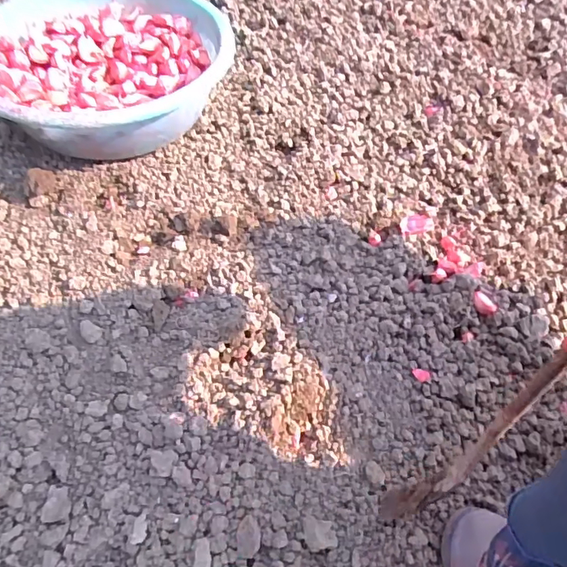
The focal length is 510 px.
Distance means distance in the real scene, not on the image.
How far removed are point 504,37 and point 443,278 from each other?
0.58m

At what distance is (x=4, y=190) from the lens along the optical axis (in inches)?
24.86

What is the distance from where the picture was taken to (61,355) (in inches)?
20.41

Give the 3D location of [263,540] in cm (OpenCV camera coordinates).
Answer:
(-1.7, 21.8, 43.7)

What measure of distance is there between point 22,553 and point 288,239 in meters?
0.39

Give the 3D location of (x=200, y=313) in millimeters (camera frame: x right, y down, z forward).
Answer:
(-87, 31, 531)

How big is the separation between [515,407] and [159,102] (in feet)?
1.54

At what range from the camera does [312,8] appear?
2.941 ft

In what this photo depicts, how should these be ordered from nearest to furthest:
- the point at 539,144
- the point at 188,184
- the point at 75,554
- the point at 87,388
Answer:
the point at 75,554, the point at 87,388, the point at 188,184, the point at 539,144

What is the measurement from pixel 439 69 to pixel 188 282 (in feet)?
1.82

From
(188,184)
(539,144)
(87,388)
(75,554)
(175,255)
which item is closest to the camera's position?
(75,554)

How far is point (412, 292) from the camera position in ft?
1.88

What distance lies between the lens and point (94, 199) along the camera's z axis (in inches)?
24.57

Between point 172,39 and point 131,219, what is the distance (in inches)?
11.10

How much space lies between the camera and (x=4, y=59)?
2.119 ft

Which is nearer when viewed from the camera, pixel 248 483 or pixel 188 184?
pixel 248 483

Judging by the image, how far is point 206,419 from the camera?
48.3 centimetres

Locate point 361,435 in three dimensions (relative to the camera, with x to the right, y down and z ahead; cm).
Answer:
(7.4, 14.3, 48.2)

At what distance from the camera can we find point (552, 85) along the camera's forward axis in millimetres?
806

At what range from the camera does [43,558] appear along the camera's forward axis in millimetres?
427

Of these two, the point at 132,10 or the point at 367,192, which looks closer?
the point at 367,192

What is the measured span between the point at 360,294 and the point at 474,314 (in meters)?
0.12

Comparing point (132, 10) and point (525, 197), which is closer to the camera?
point (525, 197)
